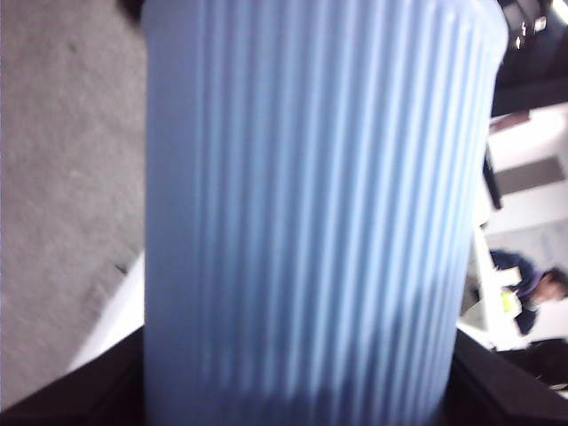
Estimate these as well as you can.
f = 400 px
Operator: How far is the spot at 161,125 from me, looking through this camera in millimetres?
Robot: Somewhere near 62 millimetres.
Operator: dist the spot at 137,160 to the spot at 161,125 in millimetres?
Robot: That's roughly 271 millimetres.
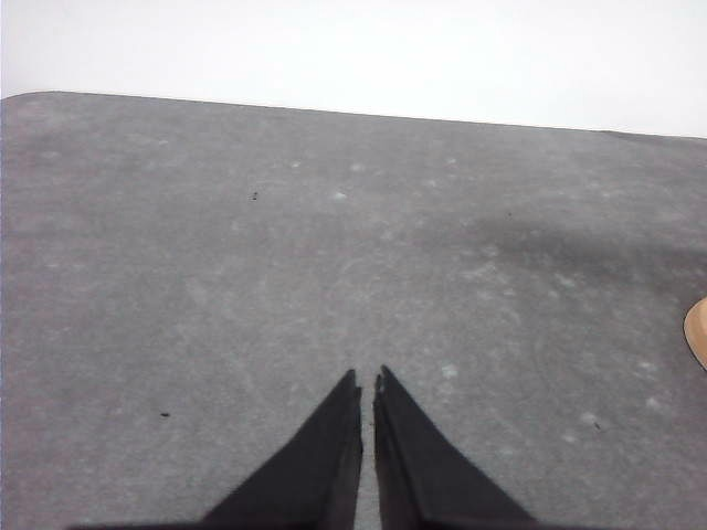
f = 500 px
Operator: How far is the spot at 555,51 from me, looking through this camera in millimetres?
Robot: Somewhere near 658 millimetres.
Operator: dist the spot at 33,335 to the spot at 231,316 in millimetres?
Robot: That's roughly 109 millimetres.
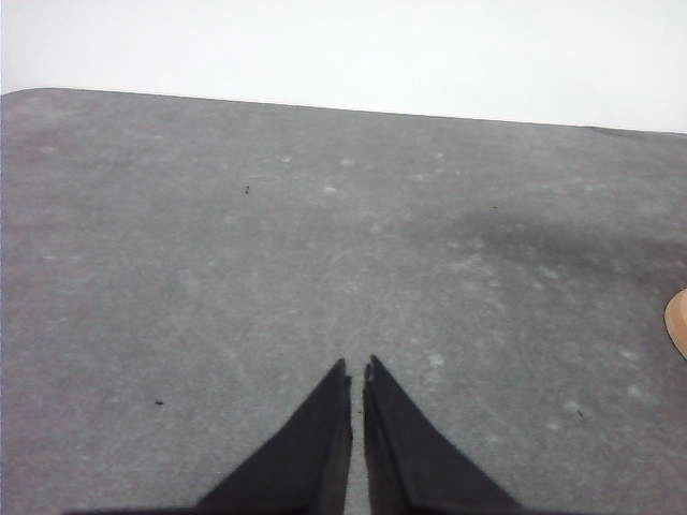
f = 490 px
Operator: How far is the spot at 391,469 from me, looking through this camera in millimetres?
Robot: Somewhere near 79 millimetres.
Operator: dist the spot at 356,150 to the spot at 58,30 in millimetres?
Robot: That's roughly 420 millimetres.
